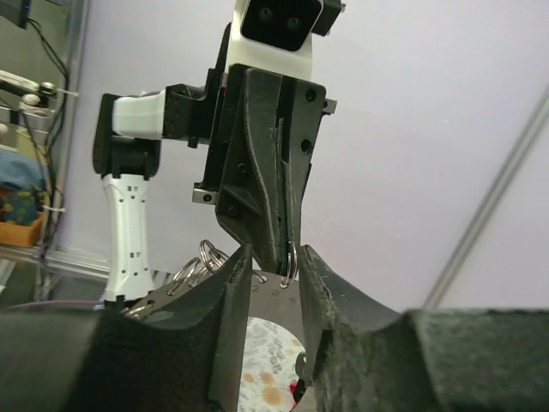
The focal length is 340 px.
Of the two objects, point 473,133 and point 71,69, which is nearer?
point 71,69

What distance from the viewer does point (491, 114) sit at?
2.599 feet

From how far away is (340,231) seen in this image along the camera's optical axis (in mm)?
870

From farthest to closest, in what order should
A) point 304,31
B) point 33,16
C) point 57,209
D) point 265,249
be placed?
point 57,209 → point 33,16 → point 304,31 → point 265,249

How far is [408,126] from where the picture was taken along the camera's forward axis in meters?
0.786

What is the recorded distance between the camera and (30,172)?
899mm

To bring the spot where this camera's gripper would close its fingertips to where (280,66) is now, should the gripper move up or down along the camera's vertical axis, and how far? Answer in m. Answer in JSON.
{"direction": "up", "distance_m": 0.111}

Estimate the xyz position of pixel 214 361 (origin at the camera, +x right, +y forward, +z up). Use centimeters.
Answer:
(-1.2, 6.7, -3.0)

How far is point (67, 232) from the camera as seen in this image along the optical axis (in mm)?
797

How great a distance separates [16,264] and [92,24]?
0.528 meters

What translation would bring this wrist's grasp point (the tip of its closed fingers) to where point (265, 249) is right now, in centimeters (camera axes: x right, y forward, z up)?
(-0.6, 2.8, -0.2)

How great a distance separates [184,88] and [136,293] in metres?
0.331

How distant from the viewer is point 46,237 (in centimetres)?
76.9

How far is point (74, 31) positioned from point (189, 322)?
0.779 m

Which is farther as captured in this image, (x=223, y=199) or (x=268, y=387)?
(x=268, y=387)

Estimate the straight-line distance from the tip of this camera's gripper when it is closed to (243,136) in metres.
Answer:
0.090

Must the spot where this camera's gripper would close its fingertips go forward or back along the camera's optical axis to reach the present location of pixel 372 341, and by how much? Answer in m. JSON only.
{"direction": "back", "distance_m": 0.104}

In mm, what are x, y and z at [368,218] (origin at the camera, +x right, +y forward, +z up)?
(233, 864, -22)

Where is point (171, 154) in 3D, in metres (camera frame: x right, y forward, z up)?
(-0.239, 0.754, 0.123)

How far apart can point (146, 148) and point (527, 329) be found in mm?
561

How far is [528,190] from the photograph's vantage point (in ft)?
2.583

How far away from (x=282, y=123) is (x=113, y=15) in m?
0.640

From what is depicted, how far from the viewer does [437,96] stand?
0.766m

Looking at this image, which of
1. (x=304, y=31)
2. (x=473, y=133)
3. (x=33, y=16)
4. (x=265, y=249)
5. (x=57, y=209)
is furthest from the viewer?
(x=473, y=133)

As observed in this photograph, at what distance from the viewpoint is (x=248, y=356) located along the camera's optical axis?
69.2 cm

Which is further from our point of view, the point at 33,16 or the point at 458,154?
the point at 458,154

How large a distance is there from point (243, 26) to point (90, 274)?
74.9cm
